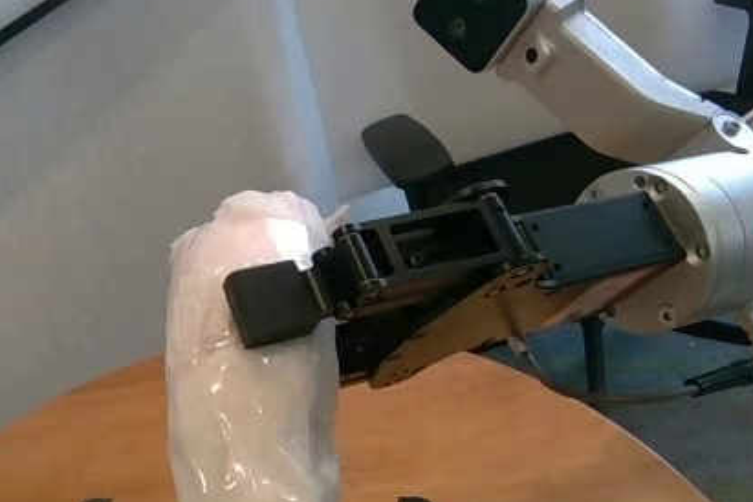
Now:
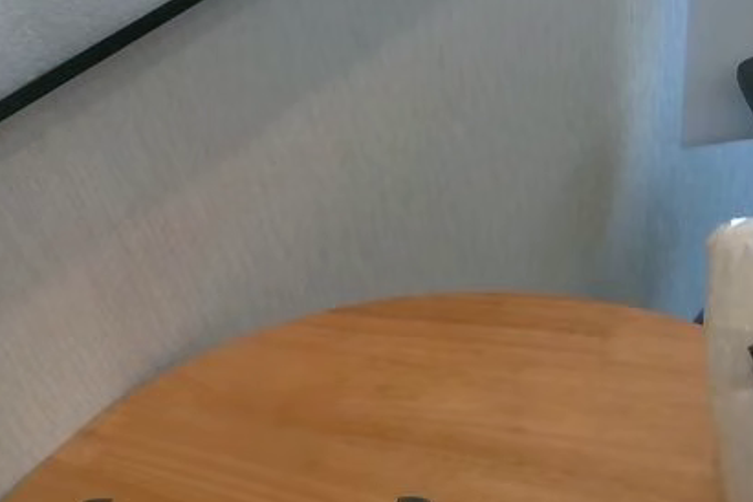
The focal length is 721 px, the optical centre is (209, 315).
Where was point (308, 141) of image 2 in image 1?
[17, 244]
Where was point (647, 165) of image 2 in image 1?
hidden
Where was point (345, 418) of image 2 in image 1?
[97, 485]
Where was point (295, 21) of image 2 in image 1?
out of view
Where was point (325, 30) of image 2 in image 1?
[11, 142]
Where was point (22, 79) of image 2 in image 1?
out of view
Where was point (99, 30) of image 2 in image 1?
out of view
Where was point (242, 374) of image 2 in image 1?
out of view
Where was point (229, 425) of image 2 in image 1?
out of view
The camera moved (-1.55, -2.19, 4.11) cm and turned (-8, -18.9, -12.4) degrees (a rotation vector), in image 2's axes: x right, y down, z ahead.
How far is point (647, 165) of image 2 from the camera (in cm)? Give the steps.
Same point in image 1: hidden, so can't triangulate
Estimated depth ~ 107.5 cm
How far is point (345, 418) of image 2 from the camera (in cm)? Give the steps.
Same point in image 1: (97, 485)
Lens distortion: small
Corrected for the turn = (97, 485) rotated by (8, 18.9, 12.4) degrees = (313, 379)
Parallax in y = 379 - 418 = -39 px
Pixels from centre = 379 - 315 = 64 px
Depth = (focal length * move down - pixels from centre * move ahead) / parallax = (721 * (-2.19) - 64 * 4.11) / (-39) = (-1578.99 - 263.04) / (-39) = -1842.03 / (-39) = 47.2 cm
